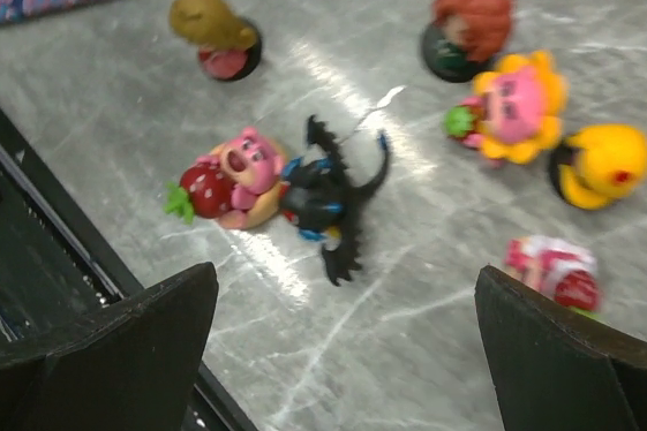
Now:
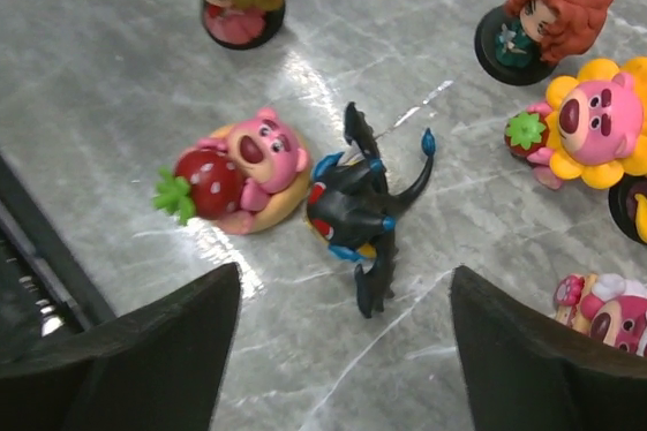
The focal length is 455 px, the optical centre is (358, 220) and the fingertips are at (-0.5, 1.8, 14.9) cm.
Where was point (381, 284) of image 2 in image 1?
[346, 259]
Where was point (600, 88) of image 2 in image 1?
[508, 80]
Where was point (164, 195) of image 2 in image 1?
[172, 203]
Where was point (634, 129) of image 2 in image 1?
[536, 111]
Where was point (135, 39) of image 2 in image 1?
[150, 84]
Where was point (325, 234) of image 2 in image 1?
[292, 221]
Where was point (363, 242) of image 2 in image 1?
[327, 226]
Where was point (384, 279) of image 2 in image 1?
[348, 254]
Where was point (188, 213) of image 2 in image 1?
[190, 215]
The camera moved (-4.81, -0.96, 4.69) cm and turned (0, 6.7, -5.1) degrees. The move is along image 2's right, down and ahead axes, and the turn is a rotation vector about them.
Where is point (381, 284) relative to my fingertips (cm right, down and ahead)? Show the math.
Match in image 1: (346, 259)
Lens distortion: small
Without the rotation = (346, 259) rotated by (0, -6.7, 5.1) degrees = (289, 256)
Disparity in x = 289 - 381 = -92 px
Pixels from centre = 289 - 358 = -69 px
Depth = (focal length × move right - pixels from centre × move ahead) / disparity = (455 × (-4.81) - (-69) × 4.69) / (-92) = (-2188.55 - (-323.61)) / (-92) = -1864.94 / (-92) = 20.3 cm
Right of the camera = (x - centre x) × depth / focal length = (381 - 358) × 20.3 / 455 = 1.0 cm
Down from the camera = (y - centre y) × depth / focal length = (284 - 220) × 20.3 / 455 = 2.9 cm
Offset = (right, down, depth) - fingertips = (1.0, 2.9, 20.3) - (-0.5, 1.8, 14.9) = (1.5, 1.1, 5.4) cm
Would closing now pinch that exact spot? no
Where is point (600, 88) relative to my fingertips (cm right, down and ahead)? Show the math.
Match in image 1: (508, 80)
Lens distortion: small
Without the rotation = (508, 80) rotated by (0, -6.7, 5.1) degrees = (462, 96)
Disparity in x = 462 - 600 = -138 px
Pixels from centre = 462 - 358 = 104 px
Depth = (focal length × move right - pixels from centre × move ahead) / disparity = (455 × (-4.81) - 104 × 4.69) / (-138) = (-2188.55 - 487.76) / (-138) = -2676.31 / (-138) = 19.4 cm
Right of the camera = (x - centre x) × depth / focal length = (600 - 358) × 19.4 / 455 = 10.3 cm
Down from the camera = (y - centre y) × depth / focal length = (88 - 220) × 19.4 / 455 = -5.6 cm
Offset = (right, down, depth) - fingertips = (10.3, -5.6, 19.4) - (-0.5, 1.8, 14.9) = (10.8, -7.4, 4.5) cm
Would closing now pinch that exact spot? no
